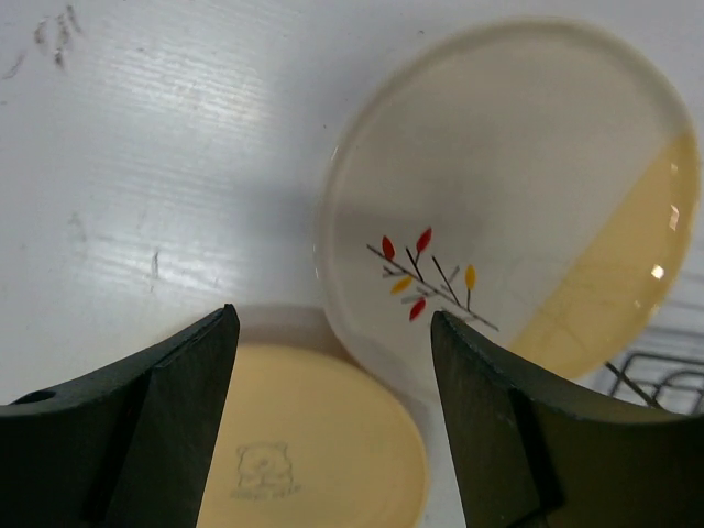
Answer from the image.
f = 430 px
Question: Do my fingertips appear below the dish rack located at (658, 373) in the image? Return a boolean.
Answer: False.

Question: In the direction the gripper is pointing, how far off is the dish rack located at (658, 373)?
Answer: Close to 45 mm.

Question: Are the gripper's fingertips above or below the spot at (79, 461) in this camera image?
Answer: In the camera image, the gripper's fingertips are above the spot at (79, 461).

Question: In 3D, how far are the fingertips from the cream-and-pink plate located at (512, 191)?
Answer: 133 mm in a straight line.

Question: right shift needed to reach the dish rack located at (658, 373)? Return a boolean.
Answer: true

